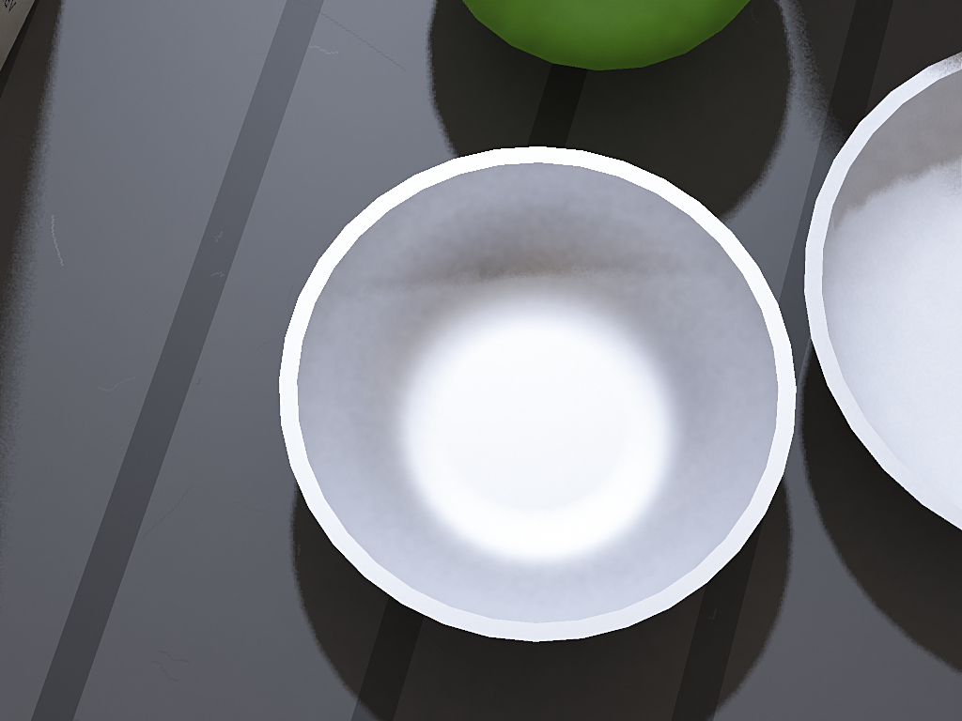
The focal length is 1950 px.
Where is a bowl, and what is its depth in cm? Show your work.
Position in the image: (537, 393)
Edges: (358, 215), (716, 572)
Span in pixels = sqrt((716 - 358)^2 + (572 - 215)^2) = 506 px
True span: about 8.7 cm
Depth = focal length * true span / span in pixels = 1950 * 8.7 / 506 = 33.5 cm
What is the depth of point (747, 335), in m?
0.339
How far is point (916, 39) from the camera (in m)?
0.378
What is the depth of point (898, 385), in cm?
35.0
